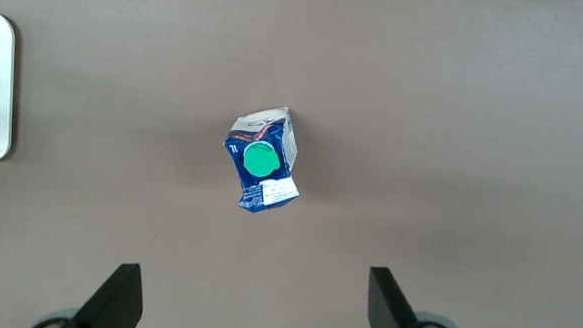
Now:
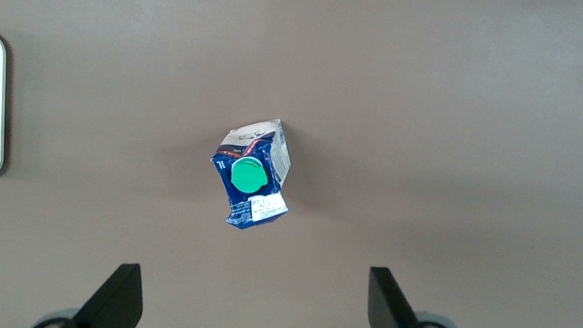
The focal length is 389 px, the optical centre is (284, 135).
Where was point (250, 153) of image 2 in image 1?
[262, 138]
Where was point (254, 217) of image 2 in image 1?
[265, 201]
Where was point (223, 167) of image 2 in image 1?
[235, 151]
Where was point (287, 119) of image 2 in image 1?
[295, 107]
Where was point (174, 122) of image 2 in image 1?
[182, 108]
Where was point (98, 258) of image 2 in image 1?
[104, 243]
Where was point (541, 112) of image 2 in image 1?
[546, 105]
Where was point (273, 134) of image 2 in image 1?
[283, 120]
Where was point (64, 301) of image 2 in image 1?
[69, 285]
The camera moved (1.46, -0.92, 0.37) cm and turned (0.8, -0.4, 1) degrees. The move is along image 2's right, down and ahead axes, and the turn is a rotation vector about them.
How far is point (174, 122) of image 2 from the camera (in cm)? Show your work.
Match in image 1: (182, 108)
Lens distortion: small
Without the rotation = (182, 108) rotated by (-0.8, 0.4, -1) degrees = (185, 115)
Shift in x = 185 − 174 = 11 px
Pixels from centre = 185 − 284 = -99 px
Depth = (focal length × move right − pixels from centre × move ahead) ÷ shift = (389 × 1.46 − (-99) × 0.37) ÷ 11 = (567.94 − (-36.63)) ÷ 11 = 604.57 ÷ 11 = 55.0 cm
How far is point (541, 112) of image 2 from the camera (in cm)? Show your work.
Match in image 1: (546, 105)
Lens distortion: small
Without the rotation = (546, 105) rotated by (-0.8, 0.4, -1) degrees = (549, 106)
Shift in x = 549 − 541 = 8 px, too small to triangulate
Estimated depth ≈ 53.6 cm
